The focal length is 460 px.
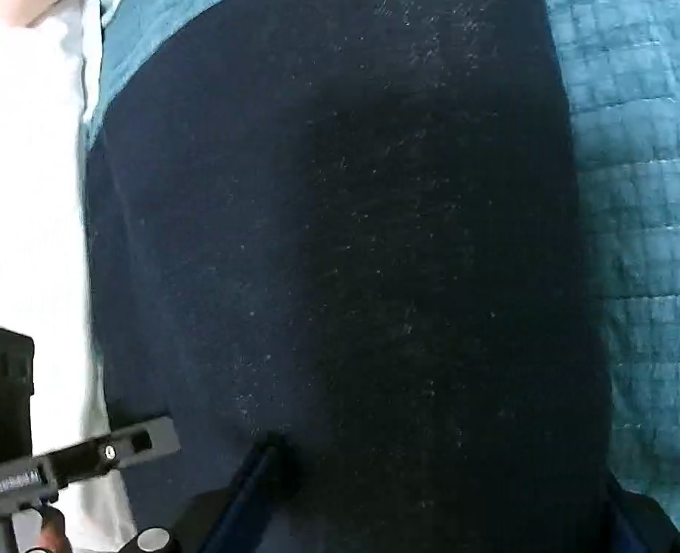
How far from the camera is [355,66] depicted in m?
0.14

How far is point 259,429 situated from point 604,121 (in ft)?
0.49

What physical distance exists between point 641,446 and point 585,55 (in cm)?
11.6

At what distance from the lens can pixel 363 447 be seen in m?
0.13

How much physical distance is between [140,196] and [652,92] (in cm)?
23.0

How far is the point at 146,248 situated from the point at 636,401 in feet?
0.72

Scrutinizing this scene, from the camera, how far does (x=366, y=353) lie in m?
0.13

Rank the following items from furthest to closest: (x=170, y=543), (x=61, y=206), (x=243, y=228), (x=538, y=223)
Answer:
(x=61, y=206), (x=243, y=228), (x=538, y=223), (x=170, y=543)

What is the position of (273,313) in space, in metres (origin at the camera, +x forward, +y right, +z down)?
(0.152, -0.022, 0.012)

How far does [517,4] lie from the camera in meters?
0.10

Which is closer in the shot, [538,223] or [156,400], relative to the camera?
[538,223]

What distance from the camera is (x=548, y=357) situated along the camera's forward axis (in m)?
0.10

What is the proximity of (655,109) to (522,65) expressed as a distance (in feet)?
0.13

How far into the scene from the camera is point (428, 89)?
118mm

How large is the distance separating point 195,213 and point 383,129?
102 mm

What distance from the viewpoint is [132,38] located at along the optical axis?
1.022 feet

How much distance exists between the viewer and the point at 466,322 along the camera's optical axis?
10.9 centimetres

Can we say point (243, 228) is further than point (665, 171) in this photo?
Yes

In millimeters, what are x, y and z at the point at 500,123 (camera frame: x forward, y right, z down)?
(106, 39, -40)

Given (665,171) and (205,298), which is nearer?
(665,171)

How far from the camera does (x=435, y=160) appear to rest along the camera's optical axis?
0.12 meters

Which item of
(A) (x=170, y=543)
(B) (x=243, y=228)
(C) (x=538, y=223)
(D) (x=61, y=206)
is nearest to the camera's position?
(A) (x=170, y=543)

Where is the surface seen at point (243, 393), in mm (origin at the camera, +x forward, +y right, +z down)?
(161, -36, 42)
